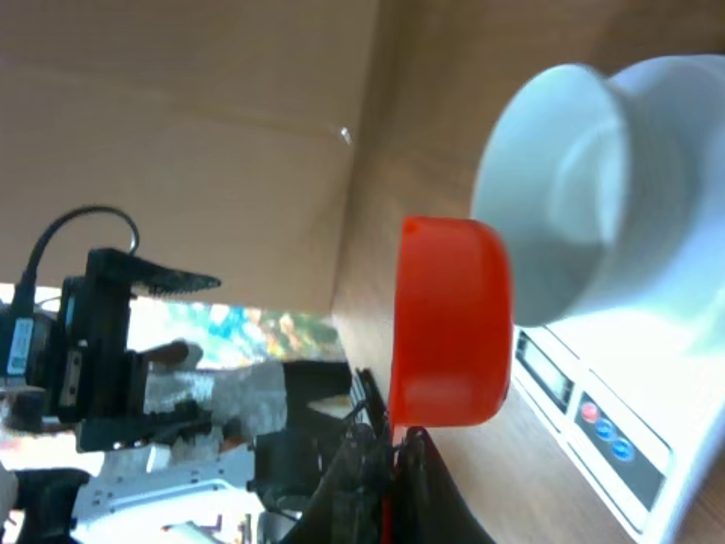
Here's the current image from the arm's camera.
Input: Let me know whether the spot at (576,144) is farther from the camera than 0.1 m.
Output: Yes
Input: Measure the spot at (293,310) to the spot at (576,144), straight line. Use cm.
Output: 92.4 cm
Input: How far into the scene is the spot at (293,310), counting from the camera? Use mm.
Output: 1126 mm
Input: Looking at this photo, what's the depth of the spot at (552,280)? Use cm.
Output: 25.3 cm
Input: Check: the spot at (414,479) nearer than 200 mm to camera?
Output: Yes
